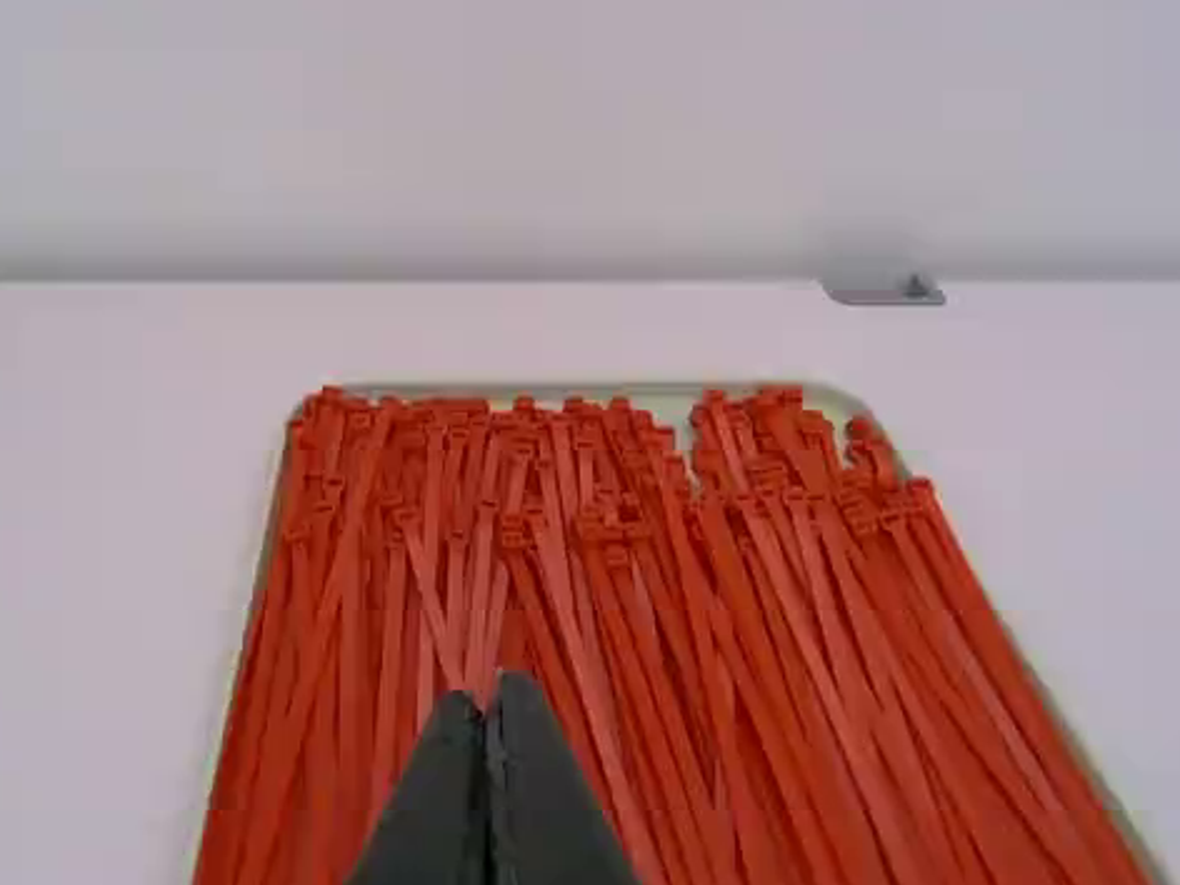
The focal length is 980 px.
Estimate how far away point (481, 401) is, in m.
0.445
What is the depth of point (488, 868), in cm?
7.1
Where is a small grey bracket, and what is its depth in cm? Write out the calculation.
Position in the image: (916, 288)
Edge pixels: (826, 290), (941, 290)
Apparent size = 941 - 826 = 115 px
Real size ≈ 6.6 cm
Distance = focal length * real size / apparent size = 980 * 6.6 / 115 = 56.2 cm
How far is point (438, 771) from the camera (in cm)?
7.4
